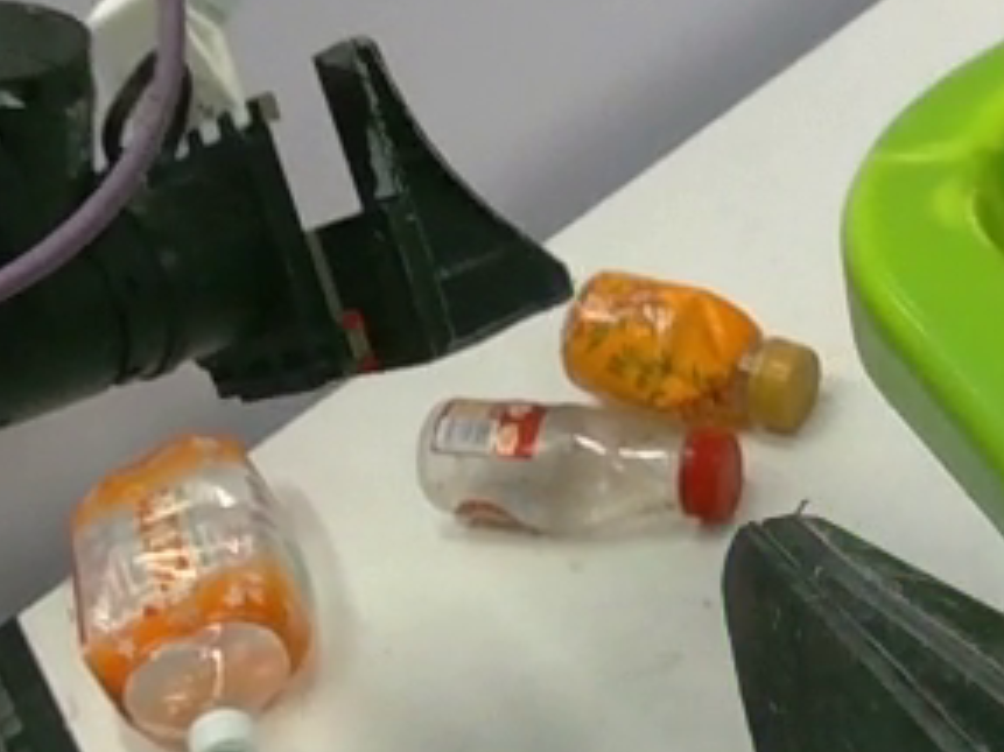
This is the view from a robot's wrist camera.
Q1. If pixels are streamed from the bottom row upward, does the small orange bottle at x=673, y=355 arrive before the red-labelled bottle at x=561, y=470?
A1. no

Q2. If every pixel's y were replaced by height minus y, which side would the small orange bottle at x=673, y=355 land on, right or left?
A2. right

